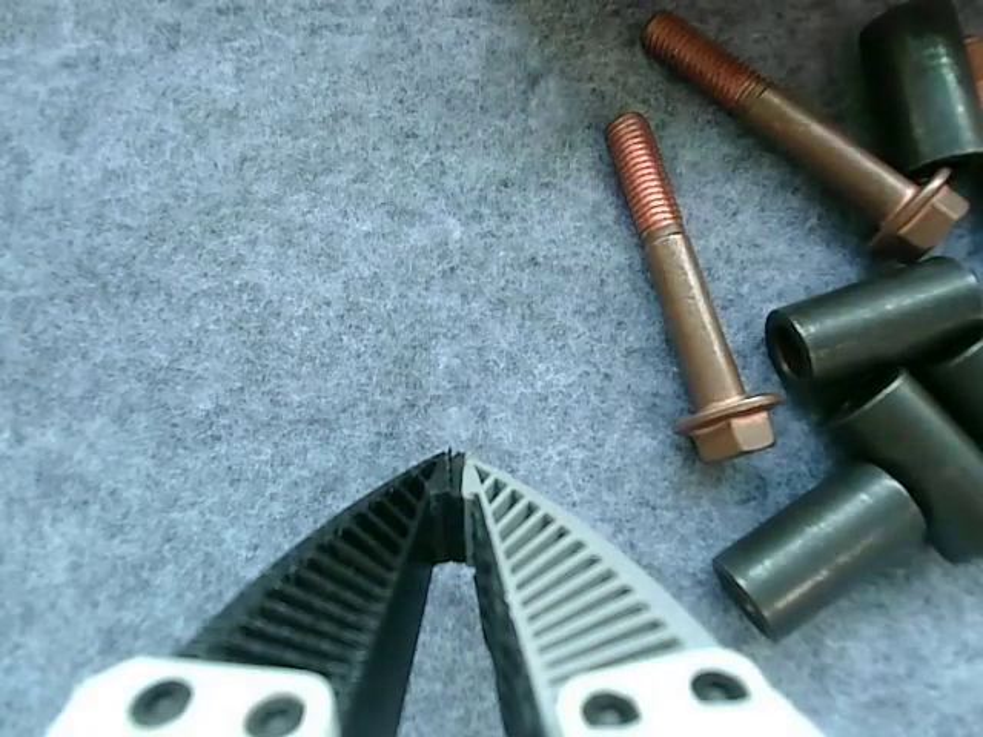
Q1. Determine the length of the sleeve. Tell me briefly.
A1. Best guess, 33 mm.

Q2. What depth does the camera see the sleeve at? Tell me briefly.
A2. Around 116 mm.

